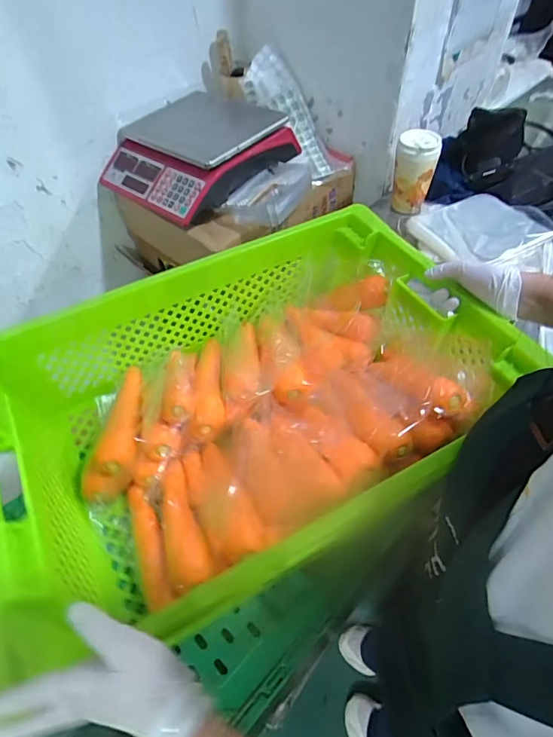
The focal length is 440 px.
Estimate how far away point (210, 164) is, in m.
0.884
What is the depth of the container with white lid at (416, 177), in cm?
98.5
